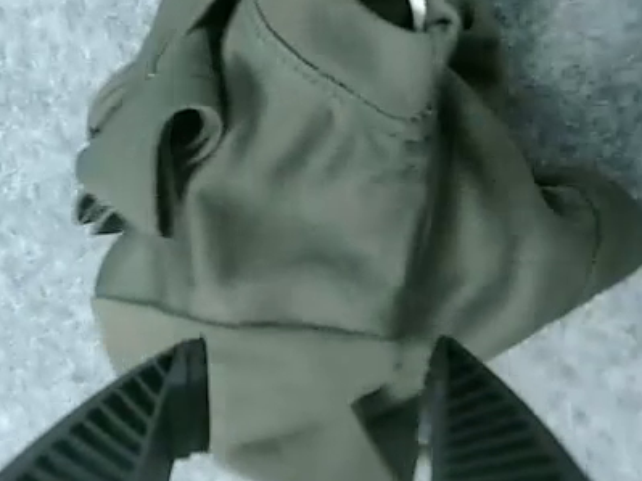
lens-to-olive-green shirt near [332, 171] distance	169 mm
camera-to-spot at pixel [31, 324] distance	298 mm
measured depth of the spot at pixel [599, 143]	183 mm
